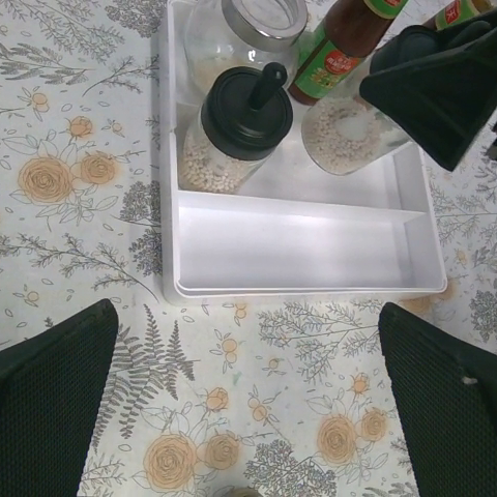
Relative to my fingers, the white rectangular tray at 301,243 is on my right.
